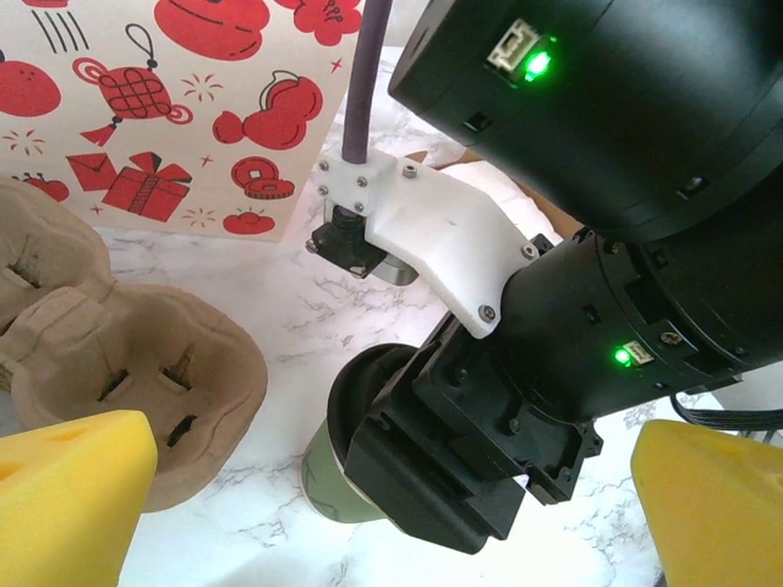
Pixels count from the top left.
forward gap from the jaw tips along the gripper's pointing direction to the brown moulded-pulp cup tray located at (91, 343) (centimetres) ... 13.0
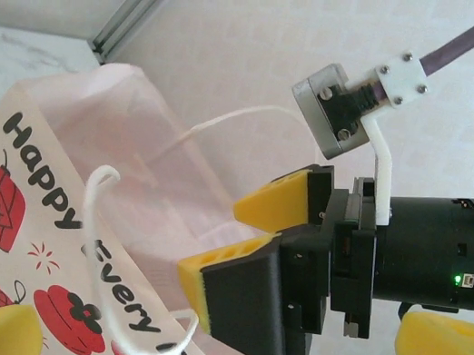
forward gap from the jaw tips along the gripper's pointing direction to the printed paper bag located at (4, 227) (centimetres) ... 11.2
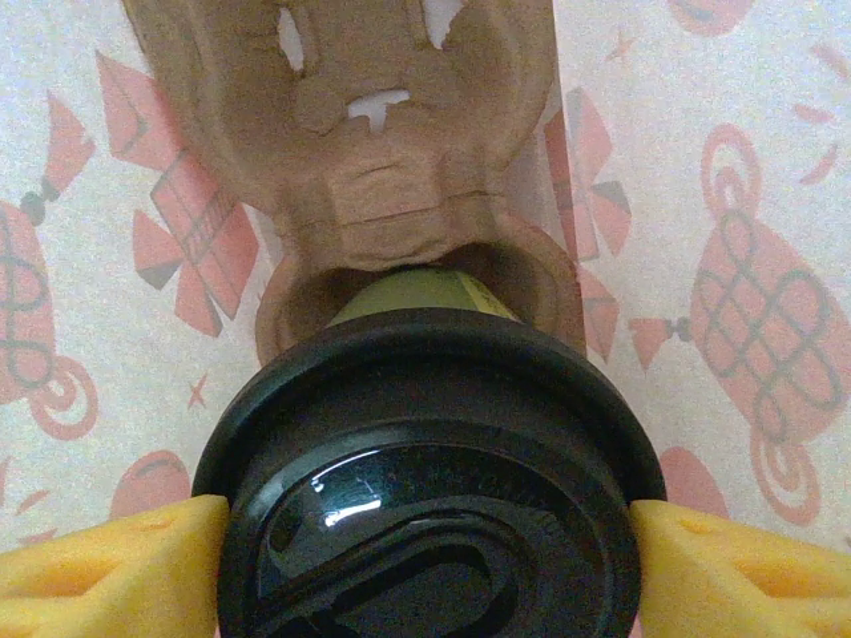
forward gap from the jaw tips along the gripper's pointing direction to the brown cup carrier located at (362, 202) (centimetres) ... 8.6
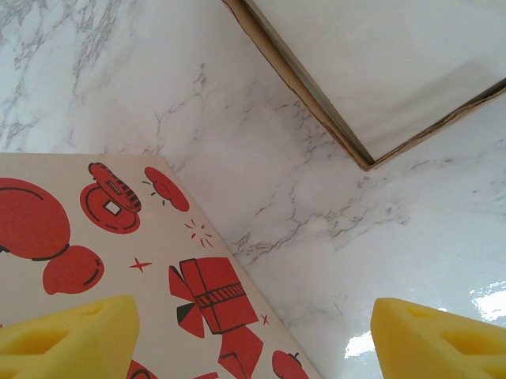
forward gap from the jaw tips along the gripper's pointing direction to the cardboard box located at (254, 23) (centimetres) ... 12.0
